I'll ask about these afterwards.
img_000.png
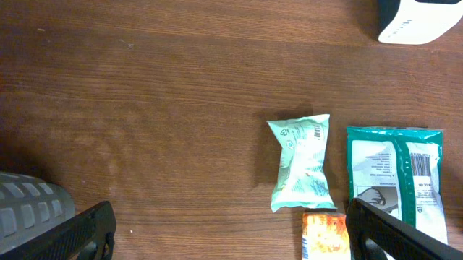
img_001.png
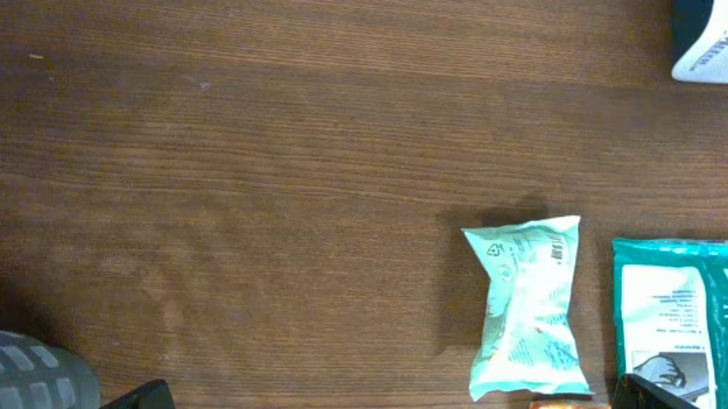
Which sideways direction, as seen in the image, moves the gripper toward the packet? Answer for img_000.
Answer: right
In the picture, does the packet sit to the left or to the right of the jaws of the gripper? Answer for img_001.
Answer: right
